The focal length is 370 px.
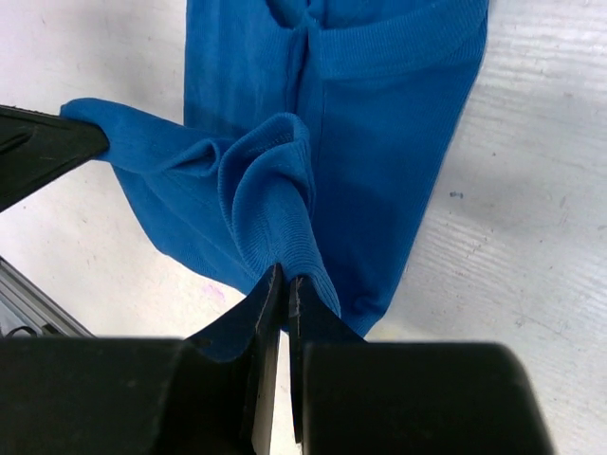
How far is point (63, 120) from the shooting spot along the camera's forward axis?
0.195 m

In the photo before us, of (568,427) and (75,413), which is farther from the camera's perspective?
(568,427)

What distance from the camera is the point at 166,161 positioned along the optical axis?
0.635 ft

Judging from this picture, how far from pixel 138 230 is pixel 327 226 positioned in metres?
0.227

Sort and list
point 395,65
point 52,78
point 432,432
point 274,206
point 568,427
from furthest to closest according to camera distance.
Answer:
point 52,78, point 568,427, point 395,65, point 274,206, point 432,432

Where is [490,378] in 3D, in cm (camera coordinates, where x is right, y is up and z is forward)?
(1.6, -1.2, 3.1)

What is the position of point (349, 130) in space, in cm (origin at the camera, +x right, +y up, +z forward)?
(2.6, 5.8, 21.1)

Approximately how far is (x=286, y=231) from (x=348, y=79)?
96 millimetres

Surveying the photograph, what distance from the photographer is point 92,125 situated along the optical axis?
20.3cm

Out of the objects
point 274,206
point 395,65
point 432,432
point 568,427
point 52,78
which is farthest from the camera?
point 52,78

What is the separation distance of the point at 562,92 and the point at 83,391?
0.202 metres

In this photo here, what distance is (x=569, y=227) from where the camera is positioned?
17.6cm

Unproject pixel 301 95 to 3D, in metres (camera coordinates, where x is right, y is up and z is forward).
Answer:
(-0.002, 0.082, 0.221)

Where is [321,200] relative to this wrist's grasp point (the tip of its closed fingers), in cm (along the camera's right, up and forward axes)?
(1.8, 3.7, 8.7)

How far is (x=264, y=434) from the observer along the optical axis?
0.071 meters

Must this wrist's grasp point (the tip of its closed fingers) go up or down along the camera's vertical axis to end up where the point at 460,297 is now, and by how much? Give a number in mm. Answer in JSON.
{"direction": "down", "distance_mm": 21}

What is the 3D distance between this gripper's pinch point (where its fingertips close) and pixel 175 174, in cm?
9.1

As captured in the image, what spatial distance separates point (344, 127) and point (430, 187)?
2.30 inches

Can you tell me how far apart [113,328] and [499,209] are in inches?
18.24

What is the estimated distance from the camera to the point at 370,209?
0.725ft

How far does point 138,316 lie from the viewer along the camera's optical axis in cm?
42.5

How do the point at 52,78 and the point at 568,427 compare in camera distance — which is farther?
the point at 52,78

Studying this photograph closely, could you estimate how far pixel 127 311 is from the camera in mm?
436

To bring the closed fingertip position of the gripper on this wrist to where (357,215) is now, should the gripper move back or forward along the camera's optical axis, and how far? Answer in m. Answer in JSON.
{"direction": "forward", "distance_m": 0.077}

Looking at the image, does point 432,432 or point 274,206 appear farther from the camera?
point 274,206

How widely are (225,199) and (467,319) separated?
0.505 ft

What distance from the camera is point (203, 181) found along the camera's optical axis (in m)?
0.193
